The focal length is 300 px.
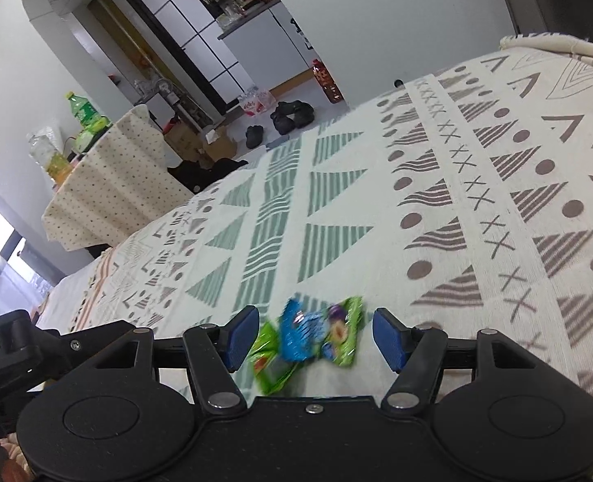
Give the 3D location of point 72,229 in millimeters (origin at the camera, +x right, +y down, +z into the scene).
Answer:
(-728, -35, 793)

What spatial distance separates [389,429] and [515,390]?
31mm

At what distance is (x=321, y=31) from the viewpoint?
42.25 inches

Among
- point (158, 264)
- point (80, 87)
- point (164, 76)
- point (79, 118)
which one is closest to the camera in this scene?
point (158, 264)

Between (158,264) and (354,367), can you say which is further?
(158,264)

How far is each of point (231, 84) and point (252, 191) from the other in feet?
9.712

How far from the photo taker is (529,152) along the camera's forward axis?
0.181m

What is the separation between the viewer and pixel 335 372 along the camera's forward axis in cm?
18.4

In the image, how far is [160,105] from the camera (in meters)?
2.551

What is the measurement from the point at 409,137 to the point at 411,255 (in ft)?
0.491

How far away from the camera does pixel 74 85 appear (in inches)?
47.26

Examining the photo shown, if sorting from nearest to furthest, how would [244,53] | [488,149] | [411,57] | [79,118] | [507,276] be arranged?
[507,276], [488,149], [79,118], [411,57], [244,53]

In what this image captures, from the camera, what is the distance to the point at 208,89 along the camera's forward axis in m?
2.910

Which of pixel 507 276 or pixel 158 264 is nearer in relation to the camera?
pixel 507 276

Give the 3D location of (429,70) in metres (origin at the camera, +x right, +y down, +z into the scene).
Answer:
(0.580, -0.760, 1.109)

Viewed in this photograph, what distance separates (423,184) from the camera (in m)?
0.238

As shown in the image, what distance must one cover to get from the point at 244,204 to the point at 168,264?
0.165 metres

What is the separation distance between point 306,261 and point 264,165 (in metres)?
0.238

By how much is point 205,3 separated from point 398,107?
9.557 ft

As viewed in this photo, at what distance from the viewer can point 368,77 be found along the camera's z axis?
3.953ft

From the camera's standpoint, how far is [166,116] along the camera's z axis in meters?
2.592

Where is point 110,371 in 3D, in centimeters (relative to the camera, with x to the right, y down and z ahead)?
(-4.6, 3.2, 6.0)

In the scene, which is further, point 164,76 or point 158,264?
point 164,76
